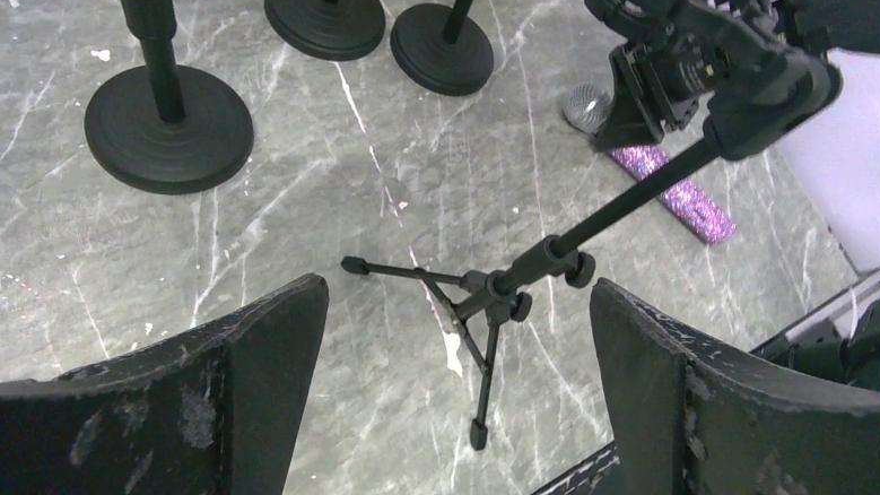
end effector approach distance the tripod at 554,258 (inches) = 3.0
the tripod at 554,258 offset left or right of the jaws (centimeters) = right: 4.7
